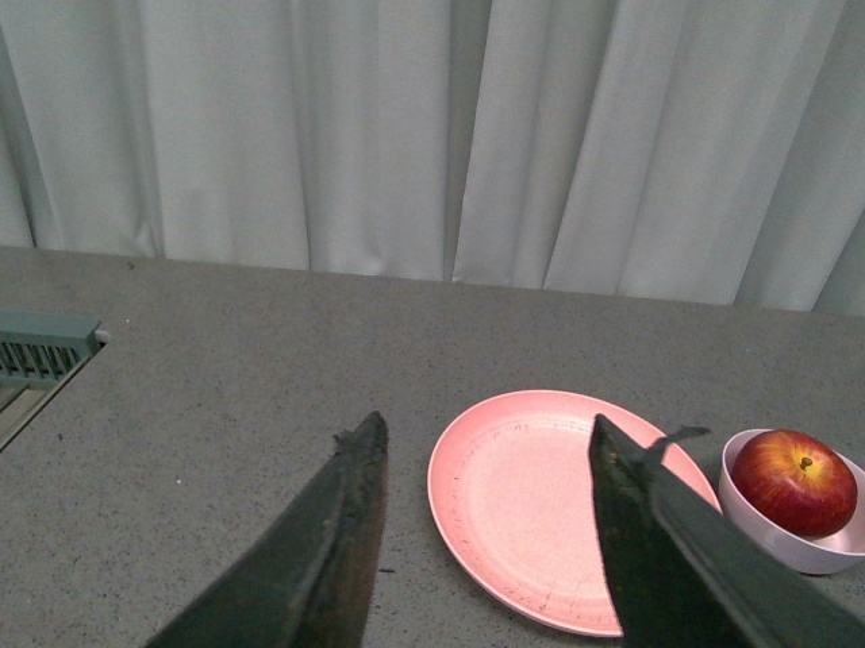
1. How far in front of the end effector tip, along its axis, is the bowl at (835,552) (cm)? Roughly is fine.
17
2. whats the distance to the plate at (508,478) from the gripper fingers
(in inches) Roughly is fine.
15
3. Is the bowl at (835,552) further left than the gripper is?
No.
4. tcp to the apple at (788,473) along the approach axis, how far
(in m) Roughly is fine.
0.21
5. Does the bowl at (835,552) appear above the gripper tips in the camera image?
No.
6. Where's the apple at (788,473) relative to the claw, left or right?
right
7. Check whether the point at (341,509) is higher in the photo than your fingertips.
No.
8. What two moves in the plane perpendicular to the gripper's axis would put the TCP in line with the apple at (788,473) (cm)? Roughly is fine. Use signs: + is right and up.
[25, -22]
